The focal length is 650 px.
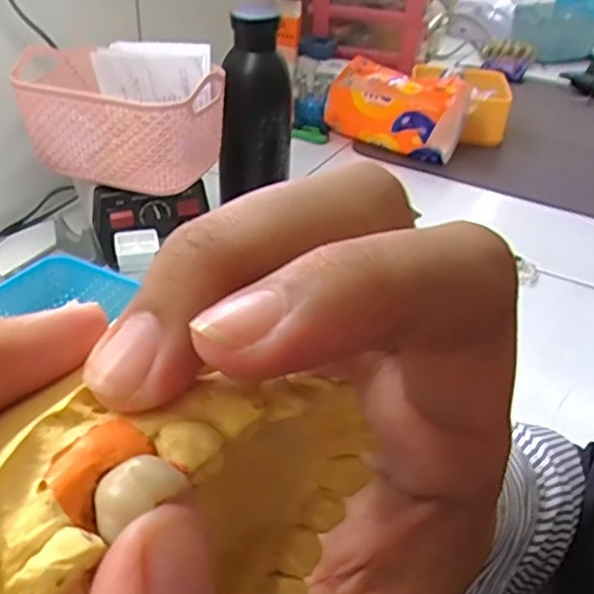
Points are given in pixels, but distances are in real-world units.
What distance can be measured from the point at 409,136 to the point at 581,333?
314 mm

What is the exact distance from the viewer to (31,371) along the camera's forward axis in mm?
81

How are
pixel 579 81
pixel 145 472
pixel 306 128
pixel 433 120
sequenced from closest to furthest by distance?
pixel 145 472
pixel 433 120
pixel 306 128
pixel 579 81

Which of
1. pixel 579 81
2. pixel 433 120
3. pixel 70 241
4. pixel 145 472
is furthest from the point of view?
pixel 579 81

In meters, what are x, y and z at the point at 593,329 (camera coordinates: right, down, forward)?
(0.301, 0.033, 0.662)

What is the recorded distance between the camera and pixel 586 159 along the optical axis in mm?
896

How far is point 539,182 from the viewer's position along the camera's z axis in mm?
967

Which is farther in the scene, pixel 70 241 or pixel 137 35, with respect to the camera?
pixel 137 35

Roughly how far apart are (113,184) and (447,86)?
419 millimetres

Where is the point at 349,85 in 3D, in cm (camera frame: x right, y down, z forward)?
(6.8, -27.4, 84.8)

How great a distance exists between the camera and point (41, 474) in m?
0.074

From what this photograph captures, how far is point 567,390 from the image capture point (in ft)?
2.461

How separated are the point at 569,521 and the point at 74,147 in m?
0.450

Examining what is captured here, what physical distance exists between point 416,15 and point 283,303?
3.044 ft

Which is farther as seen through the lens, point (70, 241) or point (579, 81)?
point (579, 81)

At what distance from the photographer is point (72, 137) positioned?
53.0 centimetres

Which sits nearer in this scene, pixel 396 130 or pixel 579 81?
pixel 396 130

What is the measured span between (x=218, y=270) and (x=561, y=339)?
0.679 meters

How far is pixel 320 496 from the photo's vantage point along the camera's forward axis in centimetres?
10.2

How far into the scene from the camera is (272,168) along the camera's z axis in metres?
0.643

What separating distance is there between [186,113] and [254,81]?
0.115m

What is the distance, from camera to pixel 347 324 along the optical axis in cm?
7.4

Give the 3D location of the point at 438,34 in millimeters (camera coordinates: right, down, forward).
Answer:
(257, -477, 1190)
